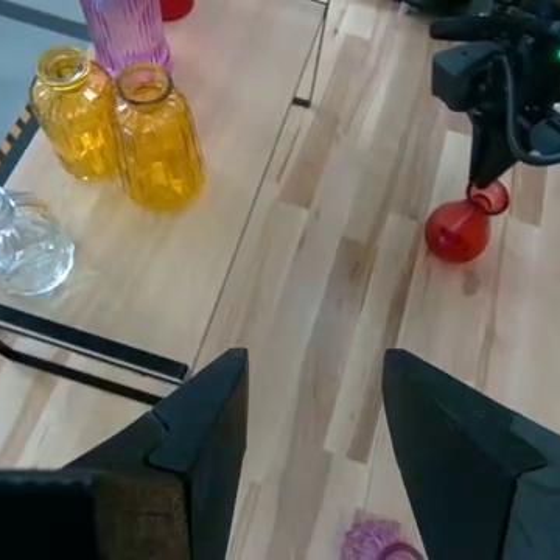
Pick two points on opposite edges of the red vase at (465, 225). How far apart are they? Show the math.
Physical span ≈ 10.1 cm
Endpoints: (429, 250), (507, 198)
Apparent span = sqrt((507 - 429)^2 + (250 - 198)^2) = 94 px
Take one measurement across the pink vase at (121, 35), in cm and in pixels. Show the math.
Physical span ≈ 5.7 cm
Endpoints: (90, 38), (161, 32)
Apparent span = sqrt((161 - 90)^2 + (38 - 32)^2) = 71 px
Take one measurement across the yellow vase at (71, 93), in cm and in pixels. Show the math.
Physical span ≈ 10.0 cm
Endpoints: (68, 46), (77, 178)
Apparent span = sqrt((77 - 68)^2 + (178 - 46)^2) = 132 px
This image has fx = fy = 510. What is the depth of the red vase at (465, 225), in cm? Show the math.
Depth = focal length * physical span / apparent span = 510 * 10.1 / 94 = 54.8 cm
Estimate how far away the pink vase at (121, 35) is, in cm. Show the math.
Depth = focal length * physical span / apparent span = 510 * 5.7 / 71 = 40.9 cm
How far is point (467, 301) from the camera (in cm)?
55.4
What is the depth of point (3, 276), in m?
0.34
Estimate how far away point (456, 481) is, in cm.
7.3
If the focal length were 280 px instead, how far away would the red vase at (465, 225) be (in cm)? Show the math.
Depth = focal length * physical span / apparent span = 280 * 10.1 / 94 = 30.1 cm
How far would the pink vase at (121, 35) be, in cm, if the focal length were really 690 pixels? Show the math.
Depth = focal length * physical span / apparent span = 690 * 5.7 / 71 = 55.4 cm
